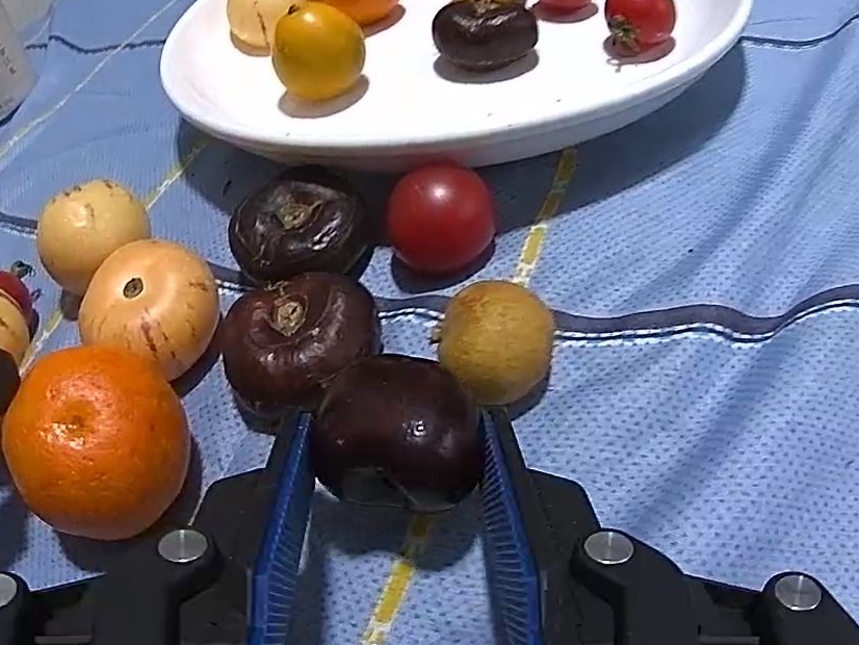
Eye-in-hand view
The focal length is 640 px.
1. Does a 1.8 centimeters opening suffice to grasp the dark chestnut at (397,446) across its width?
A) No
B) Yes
A)
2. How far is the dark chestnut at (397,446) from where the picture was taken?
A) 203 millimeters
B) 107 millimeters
B)
